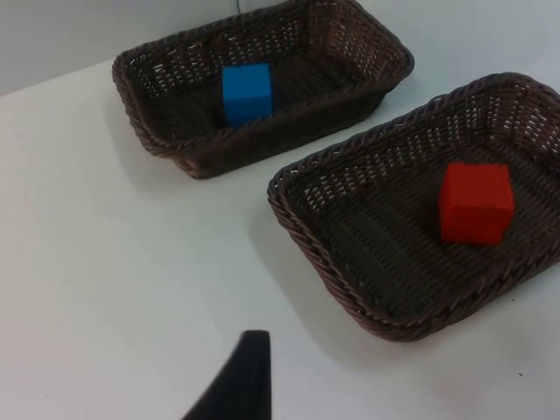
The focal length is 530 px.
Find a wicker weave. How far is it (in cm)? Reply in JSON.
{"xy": [356, 205], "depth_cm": 50.8}
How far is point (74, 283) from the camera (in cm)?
49.0
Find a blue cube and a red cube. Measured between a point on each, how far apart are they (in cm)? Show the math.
Blue cube: at (246, 83), depth ≈ 55.2 cm
Red cube: at (477, 206), depth ≈ 43.3 cm
Gap across the image ≈ 23.3 cm
Depth gap = 55.2 − 43.3 = 11.9 cm
Straight-line distance = √(gap across the image² + depth gap²) = √(23.3² + 11.9²) = 26.2 cm
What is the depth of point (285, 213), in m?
0.442
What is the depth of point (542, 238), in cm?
46.9
